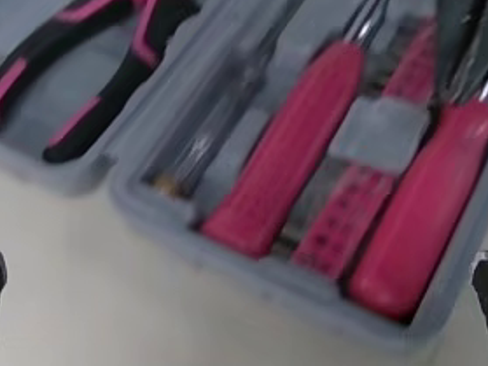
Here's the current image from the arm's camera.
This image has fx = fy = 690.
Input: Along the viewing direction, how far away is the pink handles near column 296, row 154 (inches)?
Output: approx. 9.6 inches
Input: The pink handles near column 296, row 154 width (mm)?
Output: approx. 21 millimetres
